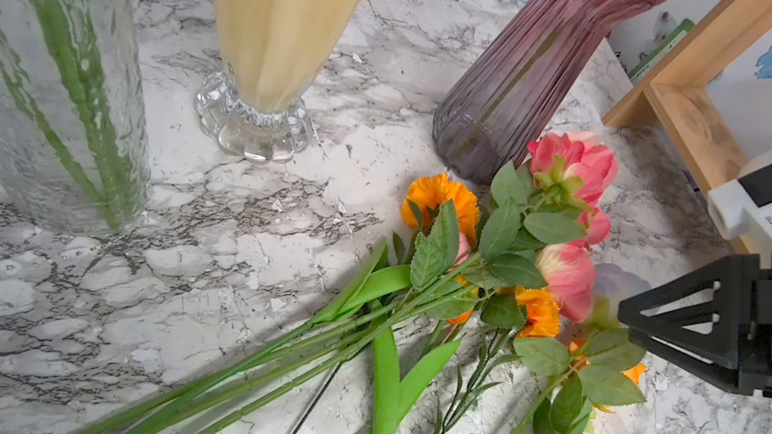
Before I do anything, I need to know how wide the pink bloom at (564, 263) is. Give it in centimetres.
I'd put it at 4.3 cm.
